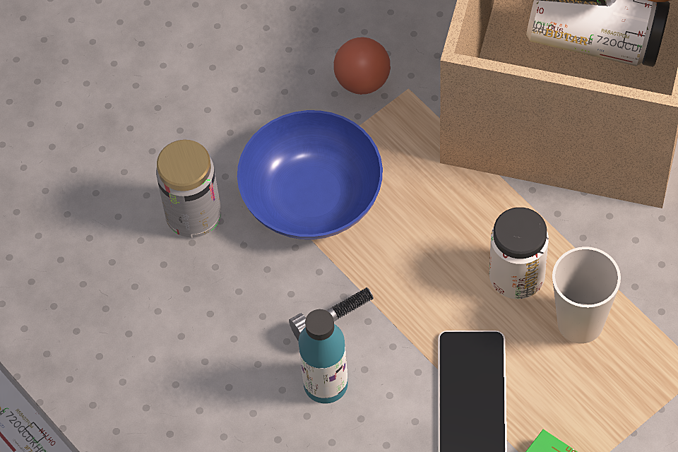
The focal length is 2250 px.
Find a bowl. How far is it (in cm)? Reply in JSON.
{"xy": [310, 174], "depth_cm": 260.1}
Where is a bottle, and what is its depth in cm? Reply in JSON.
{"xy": [323, 358], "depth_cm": 237.1}
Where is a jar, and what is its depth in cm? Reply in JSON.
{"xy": [602, 29], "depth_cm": 254.3}
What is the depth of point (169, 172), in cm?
247.3
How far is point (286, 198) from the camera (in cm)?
258.7
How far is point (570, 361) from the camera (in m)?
2.481
